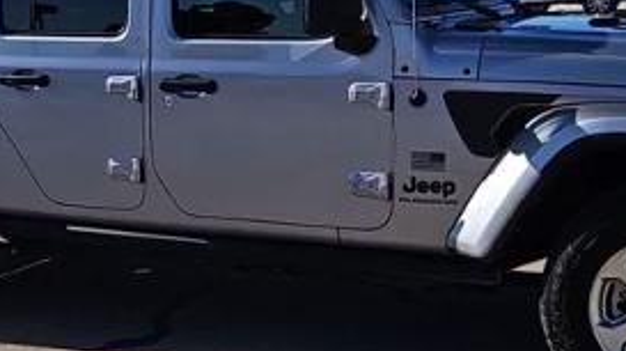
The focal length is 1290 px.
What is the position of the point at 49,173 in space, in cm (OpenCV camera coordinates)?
(-119, -1, 577)

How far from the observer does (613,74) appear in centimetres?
466

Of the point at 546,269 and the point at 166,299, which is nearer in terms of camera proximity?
the point at 546,269

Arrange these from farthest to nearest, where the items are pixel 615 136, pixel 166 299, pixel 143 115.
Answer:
pixel 166 299 > pixel 143 115 > pixel 615 136

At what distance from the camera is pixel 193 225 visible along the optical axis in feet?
18.1

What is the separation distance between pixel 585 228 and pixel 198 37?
1801 mm

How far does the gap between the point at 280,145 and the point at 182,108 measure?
1.57 ft

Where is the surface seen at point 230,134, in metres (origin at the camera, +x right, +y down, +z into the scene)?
(-0.34, -0.17, 5.34)

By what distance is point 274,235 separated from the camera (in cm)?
536

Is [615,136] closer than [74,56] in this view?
Yes

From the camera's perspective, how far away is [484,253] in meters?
4.85

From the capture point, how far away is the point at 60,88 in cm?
565

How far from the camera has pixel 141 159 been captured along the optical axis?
218 inches

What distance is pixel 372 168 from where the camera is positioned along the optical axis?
5092mm

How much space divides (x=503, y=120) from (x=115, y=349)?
6.95 ft

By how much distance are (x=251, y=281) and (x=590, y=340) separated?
255 cm

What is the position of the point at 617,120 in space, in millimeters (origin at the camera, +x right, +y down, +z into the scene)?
(1085, -196, 4602)

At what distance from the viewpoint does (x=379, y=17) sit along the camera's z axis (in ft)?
16.5

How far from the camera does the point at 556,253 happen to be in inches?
190

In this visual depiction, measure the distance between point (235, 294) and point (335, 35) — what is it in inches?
82.2

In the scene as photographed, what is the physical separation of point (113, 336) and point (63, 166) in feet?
2.84

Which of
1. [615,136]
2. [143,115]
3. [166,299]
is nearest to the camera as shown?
[615,136]
